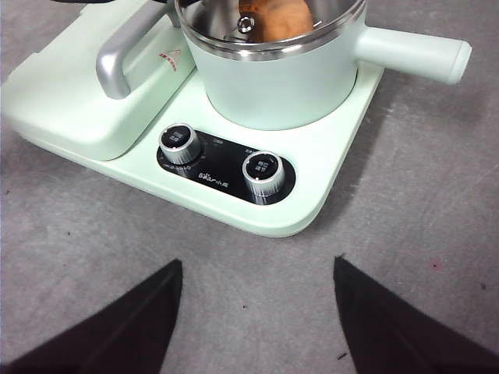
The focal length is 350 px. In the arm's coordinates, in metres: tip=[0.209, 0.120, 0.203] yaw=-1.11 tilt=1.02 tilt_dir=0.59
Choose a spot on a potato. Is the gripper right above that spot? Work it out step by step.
Potato: at (273, 15)
Where the gripper would land: (305, 366)
Error right in the image: about 0.007 m, ignoring height (the point only appears left of the landing spot because of the viewpoint)
Error up in the image: about 0.230 m
Image right, in the arm's axes = (cos(yaw), sin(yaw)) = (cos(-1.11), sin(-1.11)) = (0.445, -0.896)
Image up, in the arm's axes = (-sin(yaw), cos(yaw)) = (0.896, 0.445)
Move = error right * image right + error up * image up = 0.007 * (0.445, -0.896) + 0.230 * (0.896, 0.445) = (0.209, 0.096) m
Target = tip + move = (0.209, 0.120) + (0.209, 0.096) = (0.418, 0.216) m
Length of the move = sqrt(0.209^2 + 0.096^2) = 0.230 m
Lined up (within 0.02 m)? 0.230 >= 0.02, so no
